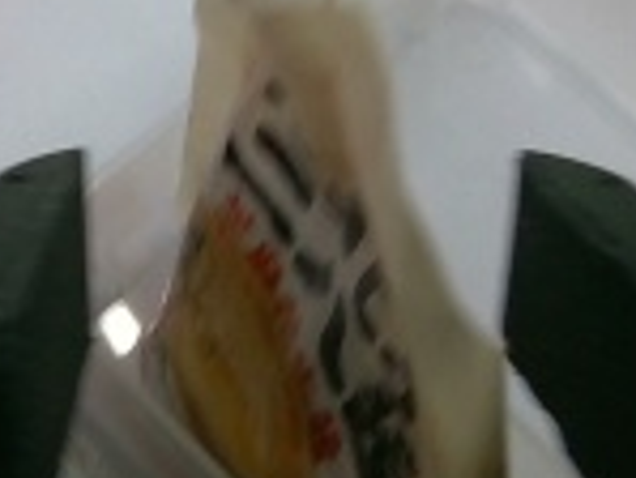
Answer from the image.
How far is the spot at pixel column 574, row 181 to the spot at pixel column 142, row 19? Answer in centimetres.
~19.7 centimetres.

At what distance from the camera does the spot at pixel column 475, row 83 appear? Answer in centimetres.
~28.6 centimetres.

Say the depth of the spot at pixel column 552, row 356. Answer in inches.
~3.7 inches.

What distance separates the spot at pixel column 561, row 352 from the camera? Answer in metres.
~0.092 metres.

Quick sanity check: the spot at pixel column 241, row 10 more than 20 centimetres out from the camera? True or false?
False.

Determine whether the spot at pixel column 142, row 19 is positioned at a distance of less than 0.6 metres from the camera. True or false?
True.

